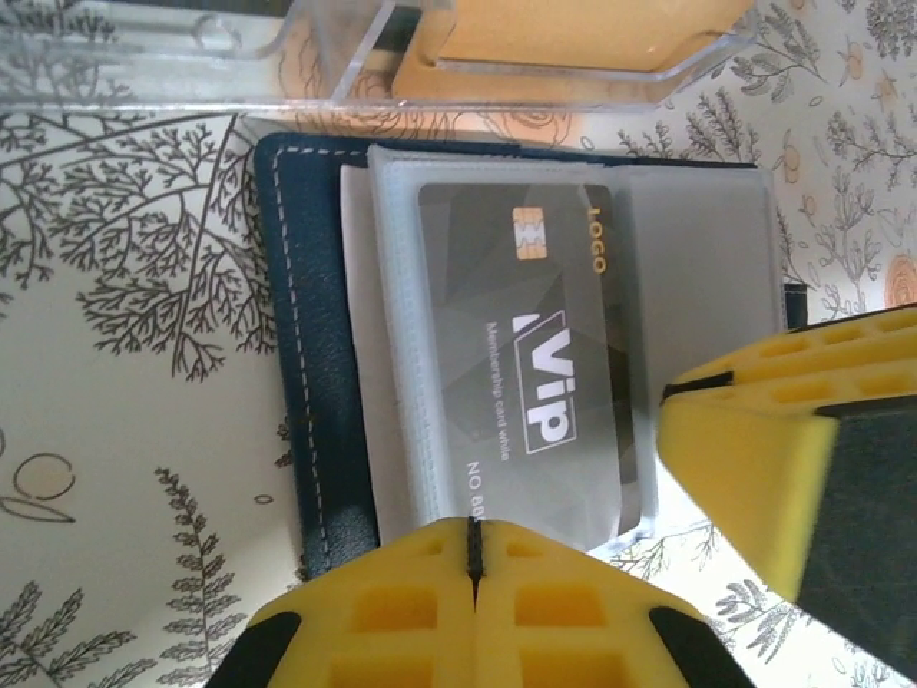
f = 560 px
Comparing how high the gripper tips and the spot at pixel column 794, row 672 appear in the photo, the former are higher.
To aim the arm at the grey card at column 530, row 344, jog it 13 millimetres to the right and 19 millimetres up.
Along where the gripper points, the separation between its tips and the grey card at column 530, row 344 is 40 millimetres.
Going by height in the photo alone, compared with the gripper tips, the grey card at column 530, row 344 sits higher.
